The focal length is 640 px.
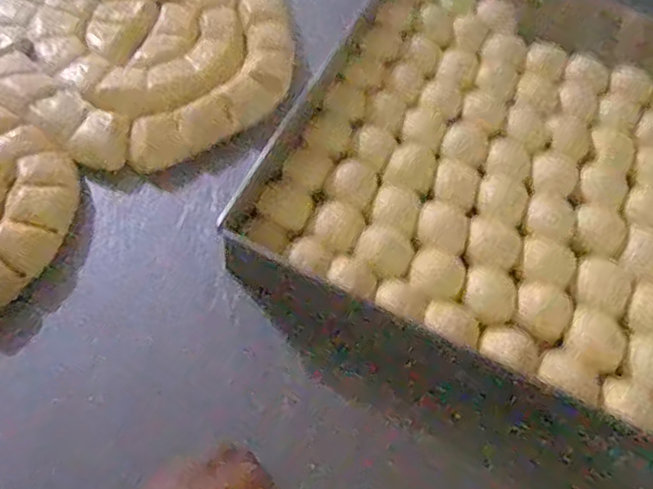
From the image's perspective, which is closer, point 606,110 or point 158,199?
point 158,199

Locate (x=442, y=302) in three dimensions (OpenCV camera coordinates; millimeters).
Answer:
(87, 42, 488)

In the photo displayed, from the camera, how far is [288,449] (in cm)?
44.6

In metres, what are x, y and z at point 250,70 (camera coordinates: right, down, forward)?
(-0.074, -0.170, 0.601)

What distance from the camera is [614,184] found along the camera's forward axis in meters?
0.559

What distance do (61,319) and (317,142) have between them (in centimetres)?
25.0

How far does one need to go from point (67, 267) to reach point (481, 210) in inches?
13.39

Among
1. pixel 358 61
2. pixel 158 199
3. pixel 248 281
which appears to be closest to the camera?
pixel 248 281

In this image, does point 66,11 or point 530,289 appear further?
point 66,11

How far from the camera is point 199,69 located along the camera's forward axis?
590mm

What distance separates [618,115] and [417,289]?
10.94 inches

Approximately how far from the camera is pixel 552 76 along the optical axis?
2.022 ft

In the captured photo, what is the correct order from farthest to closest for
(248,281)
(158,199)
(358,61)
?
(358,61) → (158,199) → (248,281)

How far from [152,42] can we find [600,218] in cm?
44.1

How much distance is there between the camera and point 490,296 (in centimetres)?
49.7

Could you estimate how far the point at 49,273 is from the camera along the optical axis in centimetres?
49.3

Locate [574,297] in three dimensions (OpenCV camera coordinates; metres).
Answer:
(0.190, 0.039, 0.503)

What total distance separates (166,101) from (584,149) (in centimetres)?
37.9

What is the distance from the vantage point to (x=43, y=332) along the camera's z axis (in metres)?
0.475

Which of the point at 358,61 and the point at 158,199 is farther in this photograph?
the point at 358,61

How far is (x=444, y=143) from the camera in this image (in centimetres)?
56.7

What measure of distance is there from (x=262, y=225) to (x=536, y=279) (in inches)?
8.62

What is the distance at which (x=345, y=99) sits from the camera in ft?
1.881
